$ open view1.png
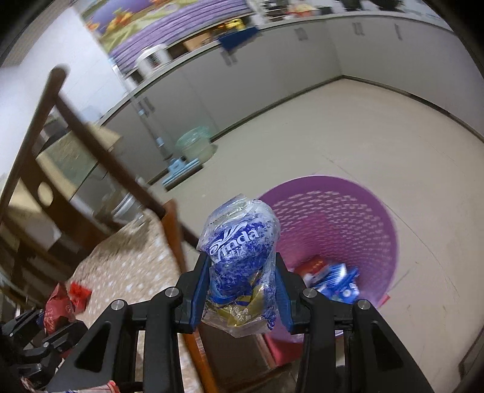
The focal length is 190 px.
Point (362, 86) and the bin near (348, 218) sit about 1.76 m from each other.
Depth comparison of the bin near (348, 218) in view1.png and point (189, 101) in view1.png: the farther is point (189, 101) in view1.png.
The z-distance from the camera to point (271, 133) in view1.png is 1.19 m.
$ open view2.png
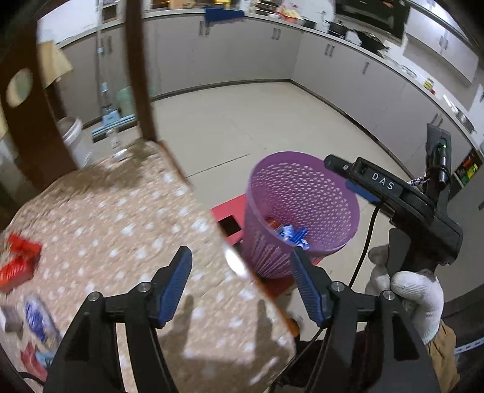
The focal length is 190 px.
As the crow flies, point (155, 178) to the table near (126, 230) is 0.09 m.
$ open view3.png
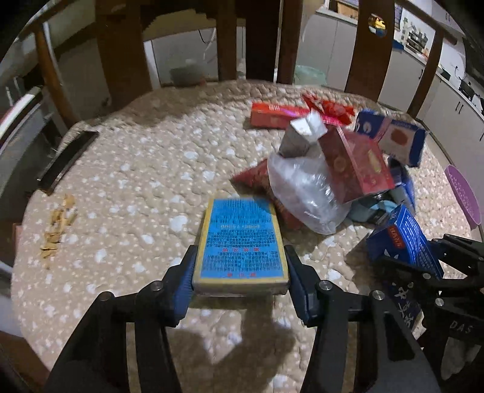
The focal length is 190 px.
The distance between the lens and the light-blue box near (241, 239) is 0.12 m.
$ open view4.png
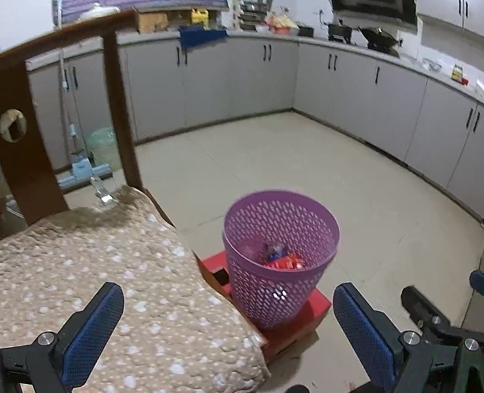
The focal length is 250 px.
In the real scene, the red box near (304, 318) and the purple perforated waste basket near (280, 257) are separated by 0.17 m, point to point.
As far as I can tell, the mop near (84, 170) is 1.18 m from the camera.
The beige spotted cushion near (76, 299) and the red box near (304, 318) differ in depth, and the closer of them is the beige spotted cushion.
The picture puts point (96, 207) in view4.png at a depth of 0.42 m.
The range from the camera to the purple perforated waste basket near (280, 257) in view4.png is 0.57 m.
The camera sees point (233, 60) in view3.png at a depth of 0.24 m.
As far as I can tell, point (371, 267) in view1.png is 0.23 m from the camera.
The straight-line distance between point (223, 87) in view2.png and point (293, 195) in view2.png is 1.50 m.
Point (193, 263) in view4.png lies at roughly 0.33 m from the camera.
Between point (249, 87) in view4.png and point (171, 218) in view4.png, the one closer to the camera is point (171, 218) in view4.png.
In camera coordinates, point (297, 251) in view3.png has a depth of 0.15 m.
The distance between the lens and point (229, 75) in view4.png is 1.75 m.
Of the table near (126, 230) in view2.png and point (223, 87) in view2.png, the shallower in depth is the table near (126, 230) in view2.png.
